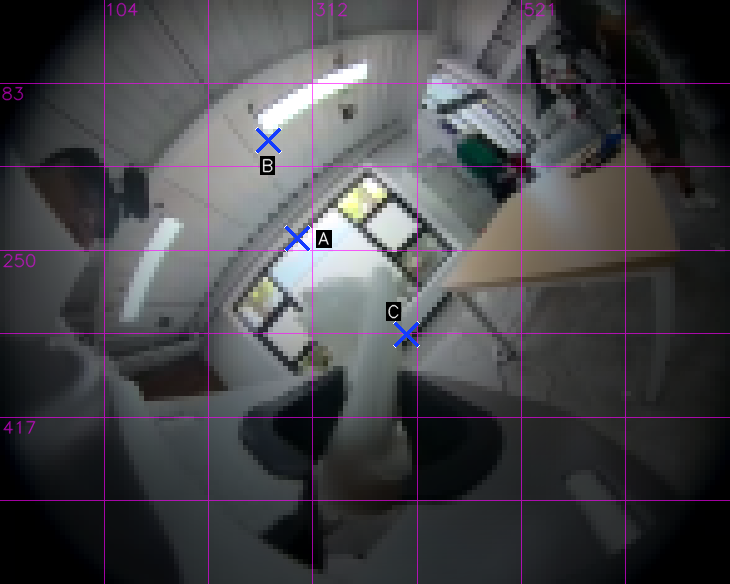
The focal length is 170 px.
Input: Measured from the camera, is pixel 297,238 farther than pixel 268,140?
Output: yes
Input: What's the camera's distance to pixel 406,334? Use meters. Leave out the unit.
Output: 2.59
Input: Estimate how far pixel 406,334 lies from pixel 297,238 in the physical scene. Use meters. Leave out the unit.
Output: 2.39
